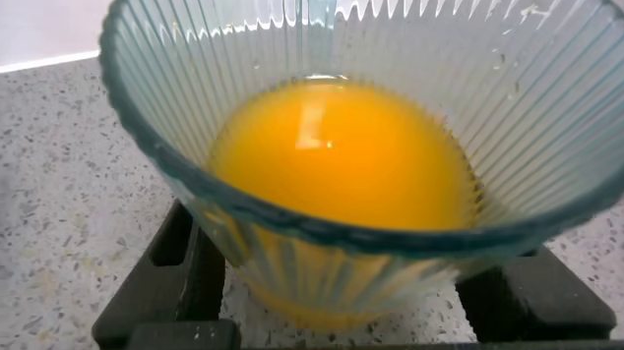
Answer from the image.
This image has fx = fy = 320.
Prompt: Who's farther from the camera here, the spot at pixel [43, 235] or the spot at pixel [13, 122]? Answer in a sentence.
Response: Checking the spot at pixel [43, 235] against the spot at pixel [13, 122], the farther from the camera turns out to be the spot at pixel [13, 122].

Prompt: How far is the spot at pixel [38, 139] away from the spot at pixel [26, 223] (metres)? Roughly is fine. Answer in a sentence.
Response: The vector from the spot at pixel [38, 139] to the spot at pixel [26, 223] has a length of 0.06 m.

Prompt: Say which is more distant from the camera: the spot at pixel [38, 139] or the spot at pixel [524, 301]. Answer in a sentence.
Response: In terms of distance to the camera, between the spot at pixel [38, 139] and the spot at pixel [524, 301] the larger belongs to the spot at pixel [38, 139].

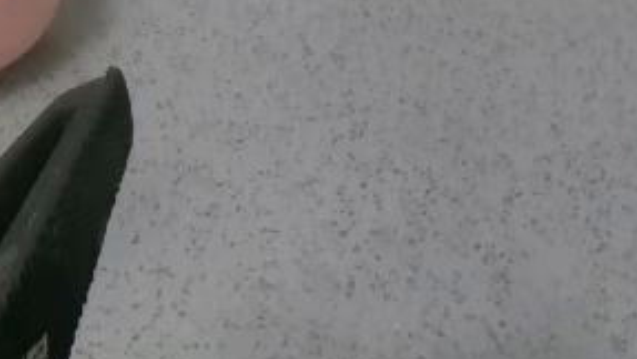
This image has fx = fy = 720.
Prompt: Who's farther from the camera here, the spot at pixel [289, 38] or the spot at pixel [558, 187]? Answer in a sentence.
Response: Checking the spot at pixel [289, 38] against the spot at pixel [558, 187], the farther from the camera turns out to be the spot at pixel [289, 38].

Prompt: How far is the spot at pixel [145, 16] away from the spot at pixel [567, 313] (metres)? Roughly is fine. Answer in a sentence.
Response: The vector from the spot at pixel [145, 16] to the spot at pixel [567, 313] has a length of 0.29 m.

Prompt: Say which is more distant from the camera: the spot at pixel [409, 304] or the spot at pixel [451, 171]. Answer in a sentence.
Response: In terms of distance to the camera, between the spot at pixel [409, 304] and the spot at pixel [451, 171] the larger belongs to the spot at pixel [451, 171].

